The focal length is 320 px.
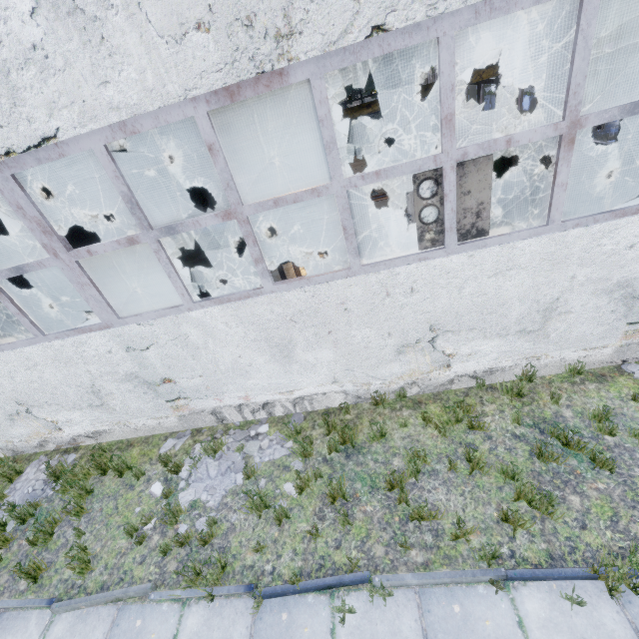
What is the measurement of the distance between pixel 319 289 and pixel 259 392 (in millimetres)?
2526

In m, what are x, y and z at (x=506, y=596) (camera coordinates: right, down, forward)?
(2.06, 3.05, 3.51)

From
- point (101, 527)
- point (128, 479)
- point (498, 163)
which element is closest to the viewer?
point (101, 527)

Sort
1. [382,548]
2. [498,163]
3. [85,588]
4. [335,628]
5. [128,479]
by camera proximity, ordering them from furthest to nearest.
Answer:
[498,163] → [128,479] → [85,588] → [382,548] → [335,628]

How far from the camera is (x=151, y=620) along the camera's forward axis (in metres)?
4.16

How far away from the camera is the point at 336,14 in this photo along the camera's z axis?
3.00 m

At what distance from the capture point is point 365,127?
26.0 metres

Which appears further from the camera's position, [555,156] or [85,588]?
[85,588]

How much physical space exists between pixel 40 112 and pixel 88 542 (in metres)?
6.22

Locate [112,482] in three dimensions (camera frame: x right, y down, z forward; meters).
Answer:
(-3.95, 3.11, 6.09)

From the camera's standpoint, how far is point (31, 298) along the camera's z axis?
1287 cm

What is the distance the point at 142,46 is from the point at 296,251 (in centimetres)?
688

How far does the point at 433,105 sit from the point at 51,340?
2075 inches

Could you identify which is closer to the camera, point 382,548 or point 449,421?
point 382,548

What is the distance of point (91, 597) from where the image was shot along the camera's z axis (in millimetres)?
4422

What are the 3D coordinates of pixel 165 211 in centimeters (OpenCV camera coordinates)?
(-465, -327, 964)

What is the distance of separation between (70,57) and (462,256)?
4.94 meters

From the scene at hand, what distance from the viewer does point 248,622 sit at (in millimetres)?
3893

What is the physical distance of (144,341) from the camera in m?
5.36

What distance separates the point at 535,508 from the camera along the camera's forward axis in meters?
4.01

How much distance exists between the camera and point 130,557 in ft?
16.0

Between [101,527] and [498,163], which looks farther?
[498,163]

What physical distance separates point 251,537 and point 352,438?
206 cm
